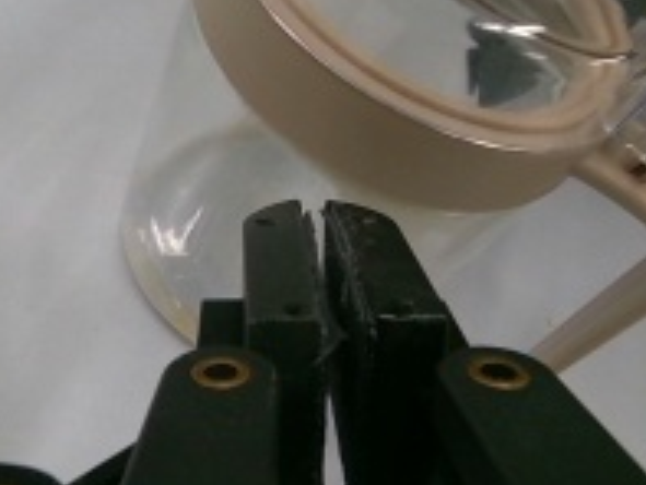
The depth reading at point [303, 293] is 85mm.
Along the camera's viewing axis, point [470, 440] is 67mm out.
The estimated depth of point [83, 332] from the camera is 163mm.
